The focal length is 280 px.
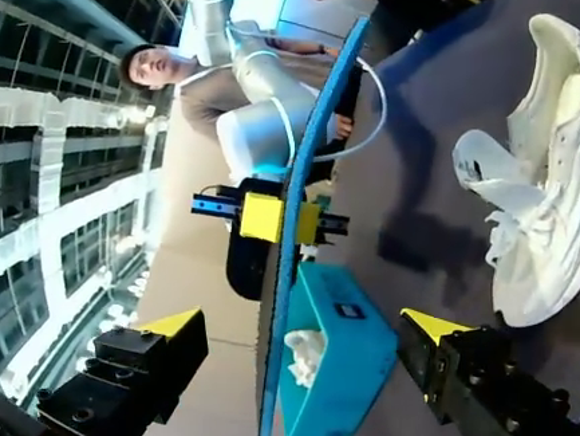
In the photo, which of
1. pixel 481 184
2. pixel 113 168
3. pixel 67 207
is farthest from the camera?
pixel 113 168

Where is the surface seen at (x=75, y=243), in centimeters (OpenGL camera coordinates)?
(-458.7, -59.3, -477.7)

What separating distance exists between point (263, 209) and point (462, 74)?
46.4 cm

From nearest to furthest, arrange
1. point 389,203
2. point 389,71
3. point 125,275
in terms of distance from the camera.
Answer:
point 389,203
point 389,71
point 125,275

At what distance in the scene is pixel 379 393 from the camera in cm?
44.0

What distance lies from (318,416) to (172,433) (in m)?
1.514

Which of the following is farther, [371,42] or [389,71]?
[371,42]

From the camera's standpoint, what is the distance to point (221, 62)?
2.034 feet

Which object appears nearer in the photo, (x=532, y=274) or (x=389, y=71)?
(x=532, y=274)

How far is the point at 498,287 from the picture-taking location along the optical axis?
21.1 centimetres

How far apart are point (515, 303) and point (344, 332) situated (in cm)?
29.3

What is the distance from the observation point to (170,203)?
8.238ft

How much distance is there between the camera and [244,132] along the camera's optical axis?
37.6 centimetres

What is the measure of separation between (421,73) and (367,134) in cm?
29.2

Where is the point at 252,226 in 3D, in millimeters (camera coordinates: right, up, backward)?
(-22, -5, -165)

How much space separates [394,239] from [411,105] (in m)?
0.308

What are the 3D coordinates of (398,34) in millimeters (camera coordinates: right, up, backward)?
(572, 979, -1203)

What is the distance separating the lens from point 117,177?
583.5 centimetres

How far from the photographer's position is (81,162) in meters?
4.567

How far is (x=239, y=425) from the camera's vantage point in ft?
4.980

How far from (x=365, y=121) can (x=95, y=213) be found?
6.200 meters

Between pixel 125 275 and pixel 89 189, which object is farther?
pixel 125 275

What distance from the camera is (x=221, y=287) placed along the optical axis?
8.611ft
